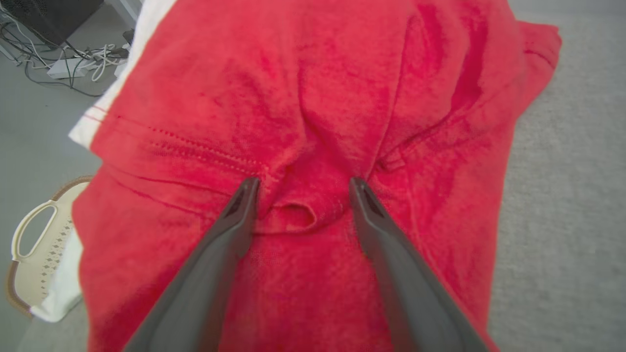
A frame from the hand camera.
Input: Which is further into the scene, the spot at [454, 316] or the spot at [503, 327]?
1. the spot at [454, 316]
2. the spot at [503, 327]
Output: 2
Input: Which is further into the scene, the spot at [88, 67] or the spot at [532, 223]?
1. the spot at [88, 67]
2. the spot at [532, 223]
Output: 1
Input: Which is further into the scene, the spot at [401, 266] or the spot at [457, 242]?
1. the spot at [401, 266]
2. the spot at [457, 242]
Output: 2
